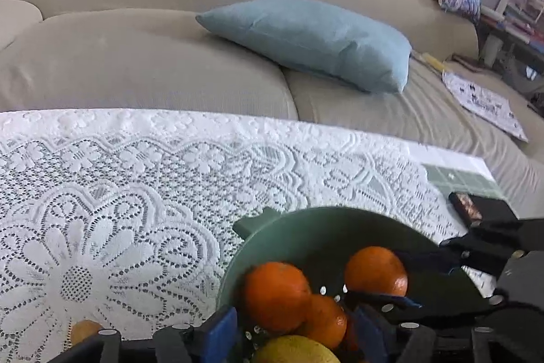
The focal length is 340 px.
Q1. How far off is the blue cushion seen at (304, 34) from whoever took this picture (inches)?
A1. 22.8 in

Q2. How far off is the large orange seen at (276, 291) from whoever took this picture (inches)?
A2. 7.7 in

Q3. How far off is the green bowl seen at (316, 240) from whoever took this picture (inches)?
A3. 9.8 in

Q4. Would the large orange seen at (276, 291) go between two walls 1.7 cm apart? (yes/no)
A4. no

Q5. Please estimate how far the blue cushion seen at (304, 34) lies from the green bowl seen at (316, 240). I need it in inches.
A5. 19.9 in

